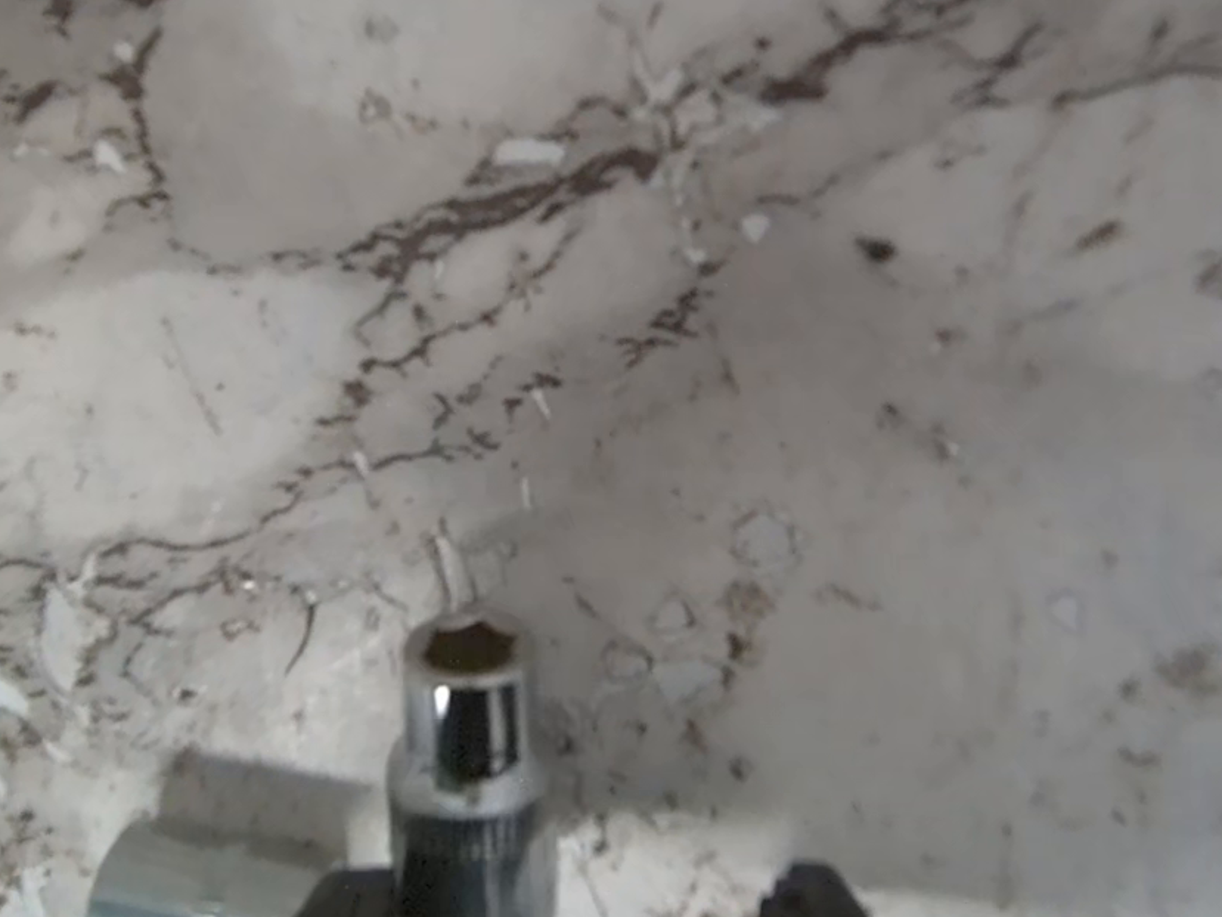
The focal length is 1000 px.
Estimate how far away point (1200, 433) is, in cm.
8.7
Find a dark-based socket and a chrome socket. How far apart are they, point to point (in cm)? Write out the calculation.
Dark-based socket: pixel (475, 823), depth ≈ 9.5 cm
Chrome socket: pixel (202, 897), depth ≈ 10.4 cm
Offset in the image plane ≈ 3.1 cm
Depth offset = 10.4 − 9.5 = 0.9 cm
Distance = √(offset in the image plane² + depth offset²) = √(3.1² + 0.9²) = 3.2 cm
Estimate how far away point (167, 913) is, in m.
0.104
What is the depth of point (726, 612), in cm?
9.8
